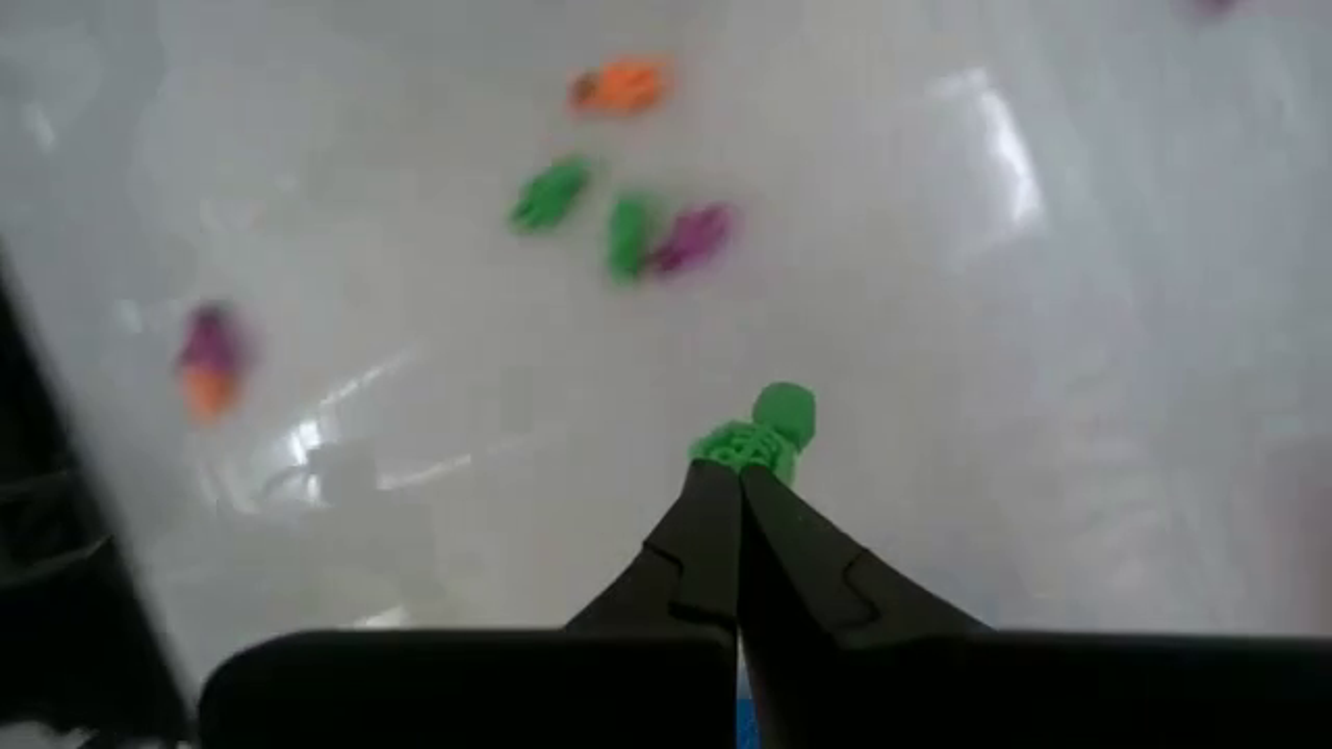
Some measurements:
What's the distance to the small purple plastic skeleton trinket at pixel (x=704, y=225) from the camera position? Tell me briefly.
The depth of the small purple plastic skeleton trinket at pixel (x=704, y=225) is 0.243 m.
